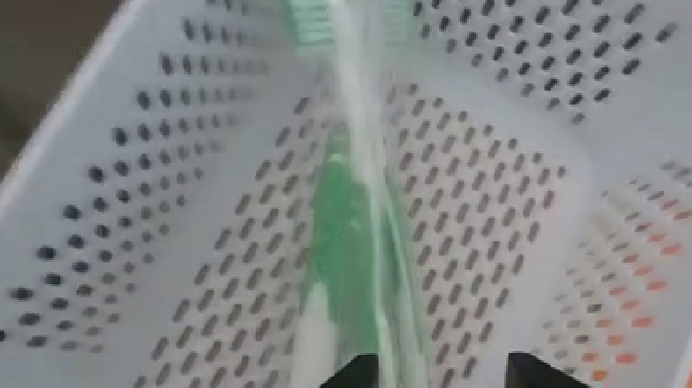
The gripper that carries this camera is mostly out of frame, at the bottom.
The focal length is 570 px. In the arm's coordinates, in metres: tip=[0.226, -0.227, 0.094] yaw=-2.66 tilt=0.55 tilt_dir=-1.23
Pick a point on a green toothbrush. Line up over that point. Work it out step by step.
Green toothbrush: at (346, 276)
Going straight down, the gripper lands at: (393, 377)
Gap right in the image: about -0.017 m
Gap up in the image: about 0.034 m
Image right, in the arm's axes = (cos(yaw), sin(yaw)) = (cos(-2.66), sin(-2.66)) = (-0.886, -0.463)
Image up, in the arm's axes = (-sin(yaw), cos(yaw)) = (0.463, -0.886)
Move = gap right * image right + gap up * image up = -0.017 * (-0.886, -0.463) + 0.034 * (0.463, -0.886) = (0.031, -0.022) m
Target = tip + move = (0.226, -0.227) + (0.031, -0.022) = (0.257, -0.249) m
Distance to move = sqrt(0.031^2 + (-0.022)^2) = 0.038 m
Lined up before the move (within 0.02 m)? 0.038 >= 0.02, so no
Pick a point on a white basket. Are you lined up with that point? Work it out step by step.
White basket: at (647, 169)
Going straight down, the gripper lands at: (393, 377)
Gap right in the image: about 0.082 m
Gap up in the image: about 0.068 m
Image right, in the arm's axes = (cos(yaw), sin(yaw)) = (cos(-2.66), sin(-2.66)) = (-0.886, -0.463)
Image up, in the arm's axes = (-sin(yaw), cos(yaw)) = (0.463, -0.886)
Move = gap right * image right + gap up * image up = 0.082 * (-0.886, -0.463) + 0.068 * (0.463, -0.886) = (-0.041, -0.098) m
Target = tip + move = (0.226, -0.227) + (-0.041, -0.098) = (0.185, -0.325) m
Distance to move = sqrt((-0.041)^2 + (-0.098)^2) = 0.106 m
Lined up (within 0.02 m)? 0.106 >= 0.02, so no
